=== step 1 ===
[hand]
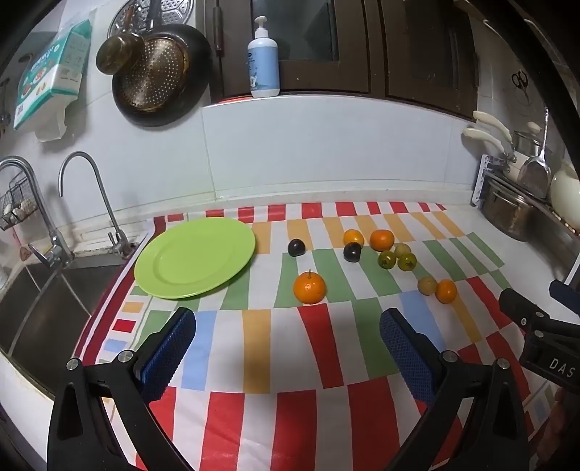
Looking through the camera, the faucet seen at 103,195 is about 13 in away.
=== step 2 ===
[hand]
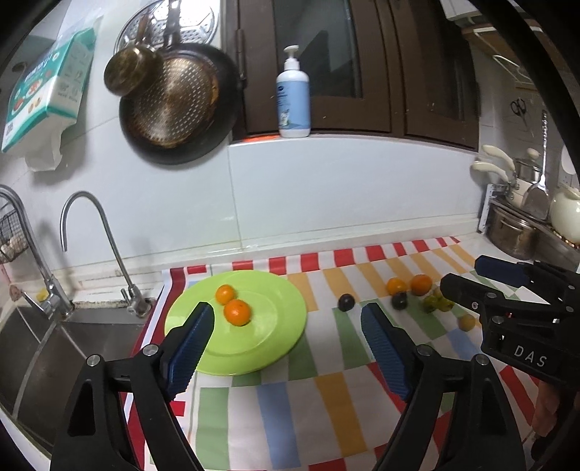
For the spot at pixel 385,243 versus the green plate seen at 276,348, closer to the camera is the green plate seen at 276,348.
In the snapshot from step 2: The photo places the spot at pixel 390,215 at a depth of 18 in.
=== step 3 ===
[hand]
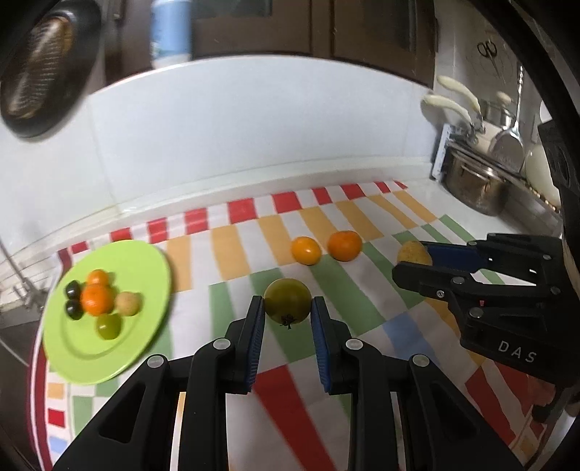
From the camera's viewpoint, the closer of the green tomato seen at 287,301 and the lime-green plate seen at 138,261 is the green tomato.
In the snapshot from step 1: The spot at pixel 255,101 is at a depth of 14 in.
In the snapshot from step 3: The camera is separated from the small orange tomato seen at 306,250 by 10 in.
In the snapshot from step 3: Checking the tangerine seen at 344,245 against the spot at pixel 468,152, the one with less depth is the tangerine seen at 344,245.
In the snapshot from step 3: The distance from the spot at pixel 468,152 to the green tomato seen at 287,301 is 22 in.
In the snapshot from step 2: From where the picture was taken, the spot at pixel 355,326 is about 12 in away.
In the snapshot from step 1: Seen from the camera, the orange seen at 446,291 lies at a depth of 9 in.
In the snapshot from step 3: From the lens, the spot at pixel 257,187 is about 14 in away.
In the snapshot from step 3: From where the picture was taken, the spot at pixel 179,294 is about 9 in away.
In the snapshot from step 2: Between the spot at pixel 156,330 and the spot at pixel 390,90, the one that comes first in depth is the spot at pixel 156,330.
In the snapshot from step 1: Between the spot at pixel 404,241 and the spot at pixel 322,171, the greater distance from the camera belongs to the spot at pixel 322,171.
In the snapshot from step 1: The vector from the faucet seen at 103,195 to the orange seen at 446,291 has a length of 24 in.
